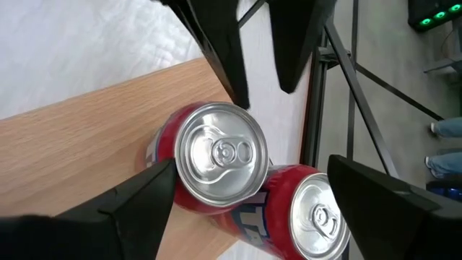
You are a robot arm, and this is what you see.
L/R offset to the upright red can at (219, 156) from the tips? Reply in plain English.

Looks like 1.6 cm to the left.

Quick one: depth of the upright red can at (219, 156)? Reply in plain English.

I'd say 12.6 cm.

